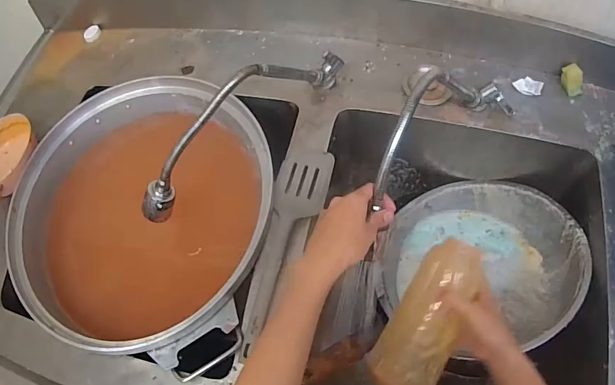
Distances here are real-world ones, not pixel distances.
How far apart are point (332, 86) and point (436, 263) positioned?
1.185ft

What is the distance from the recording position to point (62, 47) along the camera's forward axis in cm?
85.6

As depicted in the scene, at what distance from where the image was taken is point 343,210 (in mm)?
488

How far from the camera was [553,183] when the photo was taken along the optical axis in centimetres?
71.2

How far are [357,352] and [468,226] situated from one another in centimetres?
37.7

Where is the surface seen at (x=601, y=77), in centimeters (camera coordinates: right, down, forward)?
(55.3, -23.5, 69.4)

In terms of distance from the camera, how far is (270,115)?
72.5 centimetres

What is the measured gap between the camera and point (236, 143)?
80.3 centimetres

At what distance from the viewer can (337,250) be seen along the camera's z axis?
44.9 cm

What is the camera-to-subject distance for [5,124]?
0.710 meters

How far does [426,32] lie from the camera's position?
0.756m

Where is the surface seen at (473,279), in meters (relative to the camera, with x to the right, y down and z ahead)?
(0.208, 0.110, 0.523)

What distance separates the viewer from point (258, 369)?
1.255 feet

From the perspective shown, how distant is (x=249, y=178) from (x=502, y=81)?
490 millimetres

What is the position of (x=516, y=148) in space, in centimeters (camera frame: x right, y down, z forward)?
(35.2, -7.9, 69.4)
